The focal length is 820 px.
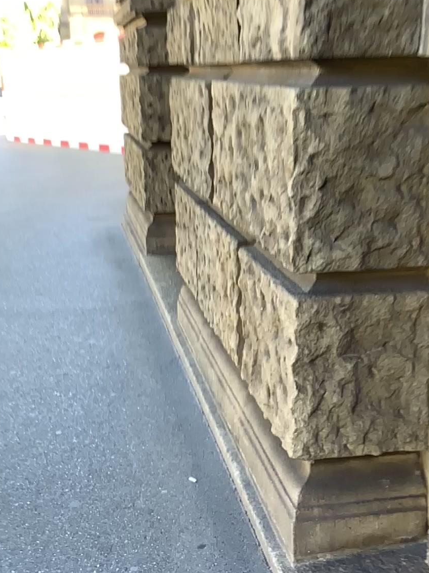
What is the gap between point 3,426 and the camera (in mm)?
3296

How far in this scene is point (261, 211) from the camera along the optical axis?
2.29 m

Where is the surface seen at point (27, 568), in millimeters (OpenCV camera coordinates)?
(-536, 804, 2346)

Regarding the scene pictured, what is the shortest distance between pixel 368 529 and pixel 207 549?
1.56ft

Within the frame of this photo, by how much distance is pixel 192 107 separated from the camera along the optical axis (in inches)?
130

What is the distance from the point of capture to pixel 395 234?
2.03m

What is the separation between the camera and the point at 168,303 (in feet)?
15.4

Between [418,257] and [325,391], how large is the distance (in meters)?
0.41

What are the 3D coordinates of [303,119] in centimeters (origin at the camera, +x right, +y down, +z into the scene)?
(21, -39, 192)

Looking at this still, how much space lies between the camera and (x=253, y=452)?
259 cm

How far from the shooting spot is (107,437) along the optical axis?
3.16 meters

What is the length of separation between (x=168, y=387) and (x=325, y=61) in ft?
6.49

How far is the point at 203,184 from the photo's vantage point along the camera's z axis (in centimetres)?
310

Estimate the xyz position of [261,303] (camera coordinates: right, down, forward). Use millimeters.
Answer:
(135, 49, 2374)

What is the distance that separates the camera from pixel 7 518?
2.61 metres

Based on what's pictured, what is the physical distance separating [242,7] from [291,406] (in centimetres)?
115
